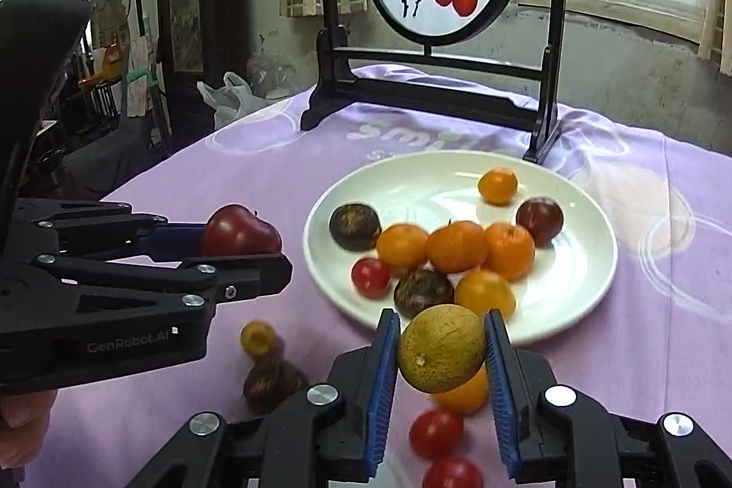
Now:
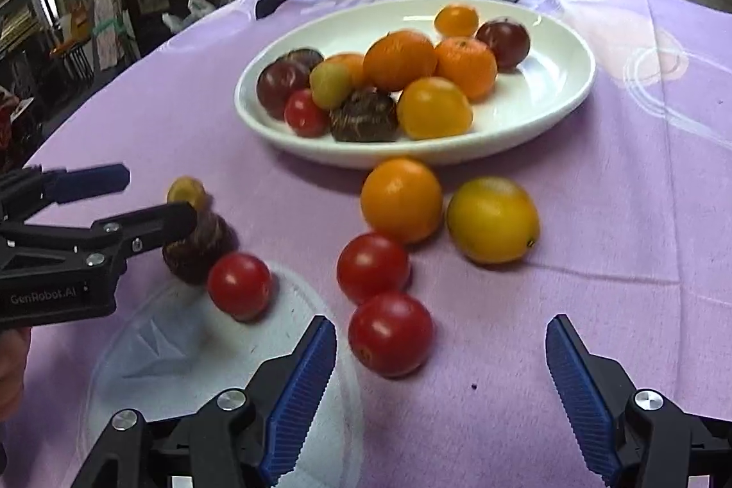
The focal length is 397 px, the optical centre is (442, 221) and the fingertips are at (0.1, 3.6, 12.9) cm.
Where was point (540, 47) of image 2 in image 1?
[572, 226]
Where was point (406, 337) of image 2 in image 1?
out of view
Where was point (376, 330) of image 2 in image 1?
[446, 485]
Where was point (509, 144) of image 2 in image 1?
[544, 336]
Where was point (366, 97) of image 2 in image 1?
[427, 277]
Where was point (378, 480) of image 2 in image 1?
out of view
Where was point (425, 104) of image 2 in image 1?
[479, 296]
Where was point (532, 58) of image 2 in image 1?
[564, 234]
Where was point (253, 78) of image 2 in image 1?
[316, 225]
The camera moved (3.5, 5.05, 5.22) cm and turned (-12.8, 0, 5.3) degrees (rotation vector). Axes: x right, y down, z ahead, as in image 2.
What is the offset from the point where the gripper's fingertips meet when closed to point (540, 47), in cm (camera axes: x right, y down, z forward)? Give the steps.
Same point in image 1: (572, 226)
Lens distortion: too large to triangulate
Depth by eye ≈ 28.8 cm
Right of the camera ≈ 7.9 cm
Down from the camera ≈ -13.9 cm
From the fingertips = (right, down, depth) - fingertips = (7.9, -13.9, 28.8) - (0.1, 3.6, 12.9) = (7.8, -17.5, 15.9) cm
If I closed now, would that point be between the fingertips? no
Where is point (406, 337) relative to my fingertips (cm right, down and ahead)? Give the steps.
Same point in image 1: out of view, so can't triangulate
Depth by eye ≈ 12.9 cm
Right of the camera = (x - centre x) × depth / focal length = (406 - 442) × 12.9 / 397 = -1.2 cm
Down from the camera = (y - centre y) × depth / focal length = (337 - 221) × 12.9 / 397 = 3.8 cm
From the fingertips = (right, down, depth) - fingertips = (-1.2, 3.8, 12.9) - (0.1, 3.6, 12.9) = (-1.3, 0.2, 0.0) cm
If I closed now, would that point be between the fingertips? yes
